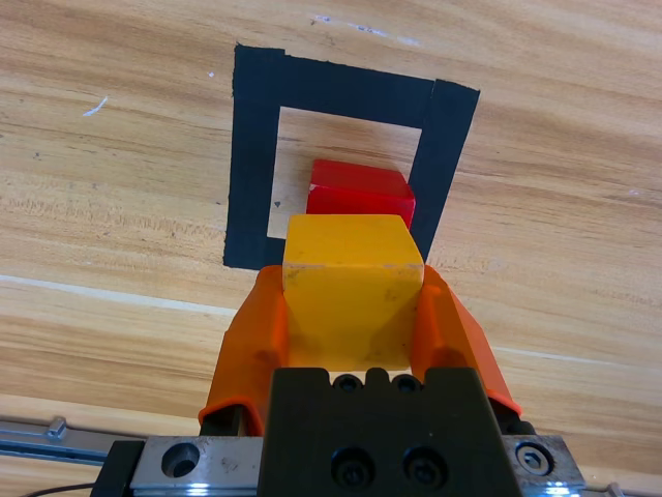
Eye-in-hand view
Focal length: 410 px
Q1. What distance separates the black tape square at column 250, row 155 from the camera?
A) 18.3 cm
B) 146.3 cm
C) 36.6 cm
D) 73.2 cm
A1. A)

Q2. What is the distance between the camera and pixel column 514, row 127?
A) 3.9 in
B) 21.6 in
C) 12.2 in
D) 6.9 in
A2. D)

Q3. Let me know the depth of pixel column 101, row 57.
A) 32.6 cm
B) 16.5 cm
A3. B)

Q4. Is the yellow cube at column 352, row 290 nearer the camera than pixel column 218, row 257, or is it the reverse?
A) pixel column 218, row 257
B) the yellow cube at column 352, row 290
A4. B)

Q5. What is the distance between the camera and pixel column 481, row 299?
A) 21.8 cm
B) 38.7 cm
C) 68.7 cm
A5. A)

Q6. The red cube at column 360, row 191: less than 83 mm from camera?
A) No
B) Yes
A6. A)

